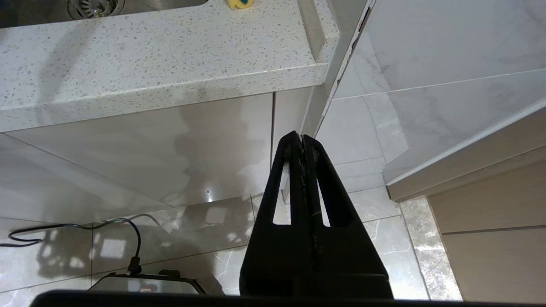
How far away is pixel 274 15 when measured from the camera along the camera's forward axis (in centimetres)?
31.2

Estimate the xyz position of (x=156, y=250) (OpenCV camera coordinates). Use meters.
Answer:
(-0.409, 0.336, 0.957)

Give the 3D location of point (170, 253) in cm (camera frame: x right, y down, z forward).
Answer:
(-36.1, 34.5, 95.7)

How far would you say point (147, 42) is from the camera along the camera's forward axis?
11.51 inches

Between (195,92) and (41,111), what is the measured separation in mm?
154

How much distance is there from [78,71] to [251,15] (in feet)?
0.630

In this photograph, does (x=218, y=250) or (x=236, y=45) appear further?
(x=218, y=250)

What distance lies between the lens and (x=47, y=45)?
28.7 cm

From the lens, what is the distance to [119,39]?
11.53 inches

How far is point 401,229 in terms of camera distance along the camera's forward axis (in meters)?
1.012

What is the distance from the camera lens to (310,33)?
29.3cm

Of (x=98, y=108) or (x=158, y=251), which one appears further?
(x=158, y=251)

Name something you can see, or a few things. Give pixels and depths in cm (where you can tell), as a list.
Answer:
- sponge (241, 3)
- counter (149, 64): 28.5 cm

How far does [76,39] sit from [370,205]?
3.261ft

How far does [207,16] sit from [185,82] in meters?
0.088

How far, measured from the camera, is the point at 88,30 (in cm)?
29.4

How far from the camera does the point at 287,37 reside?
0.304 m

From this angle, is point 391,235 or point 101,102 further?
point 391,235
